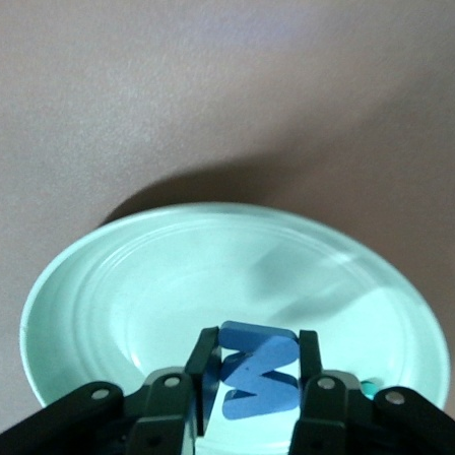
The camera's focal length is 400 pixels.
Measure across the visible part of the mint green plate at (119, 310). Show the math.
Actual size ≈ 16.6 cm
Opposite edges: (27, 303), (427, 305)
Apparent size = √((427 − 27)² + (305 − 303)²) = 400 px
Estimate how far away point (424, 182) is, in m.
0.161
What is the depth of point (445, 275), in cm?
18.2
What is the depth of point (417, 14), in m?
0.133
